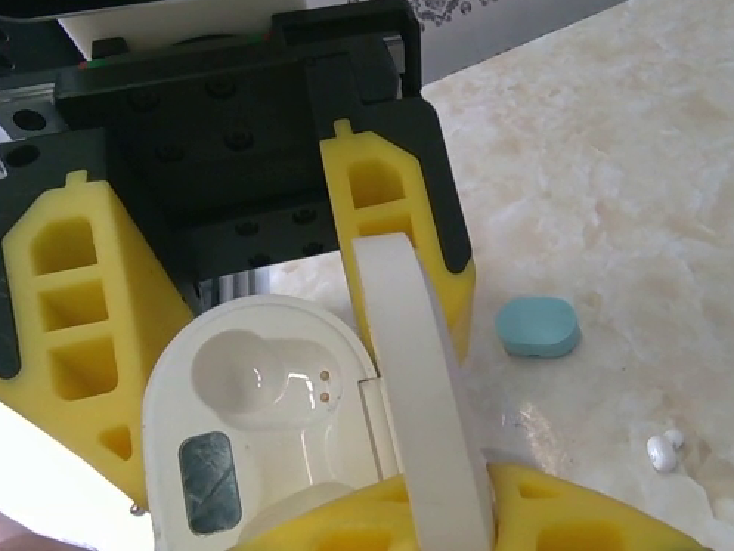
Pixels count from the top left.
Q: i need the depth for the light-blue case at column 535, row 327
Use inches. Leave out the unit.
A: 16.2
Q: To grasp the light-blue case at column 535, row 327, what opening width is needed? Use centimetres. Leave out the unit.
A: 6.0
